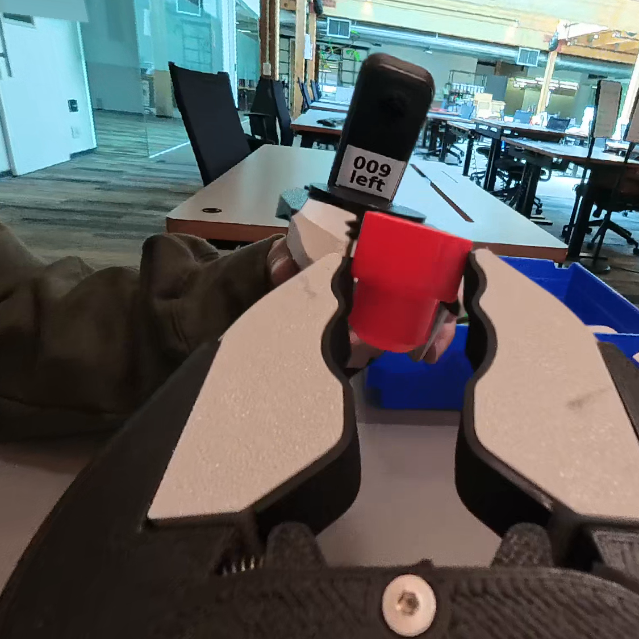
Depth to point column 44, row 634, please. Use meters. 0.061 meters
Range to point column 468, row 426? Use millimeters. 74 millimeters
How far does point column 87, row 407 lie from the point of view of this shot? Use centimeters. 39.6 centimeters
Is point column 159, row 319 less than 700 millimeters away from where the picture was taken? yes
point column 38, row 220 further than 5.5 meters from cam no
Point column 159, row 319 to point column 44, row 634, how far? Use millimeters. 323 millimeters
